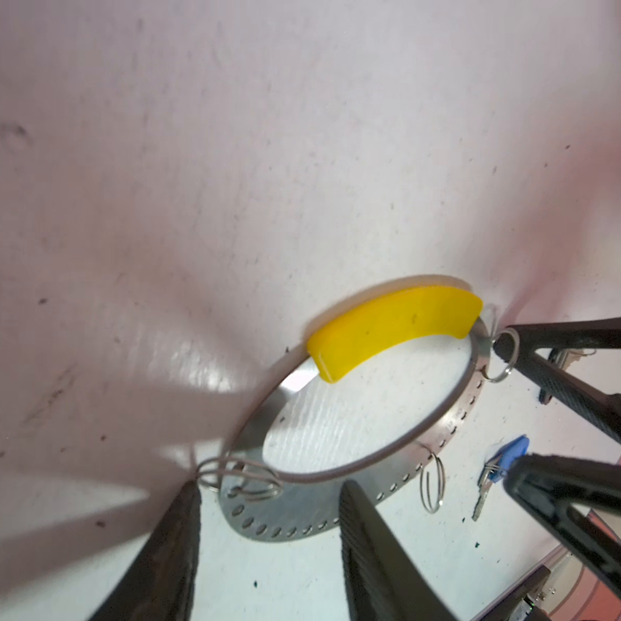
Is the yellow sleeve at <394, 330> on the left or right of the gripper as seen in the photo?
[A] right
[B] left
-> [A] right
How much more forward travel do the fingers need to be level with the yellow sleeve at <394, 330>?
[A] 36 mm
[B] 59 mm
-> [A] 36 mm
